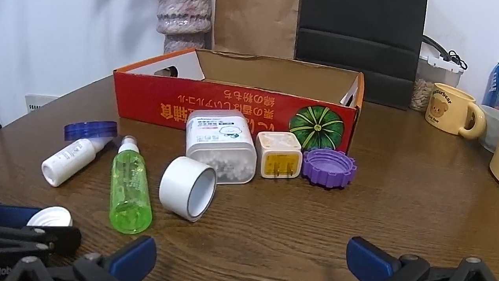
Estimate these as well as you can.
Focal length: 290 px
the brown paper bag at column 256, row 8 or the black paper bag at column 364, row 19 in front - The black paper bag.
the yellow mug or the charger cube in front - The charger cube.
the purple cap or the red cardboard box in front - The purple cap.
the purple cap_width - 5.2 cm.
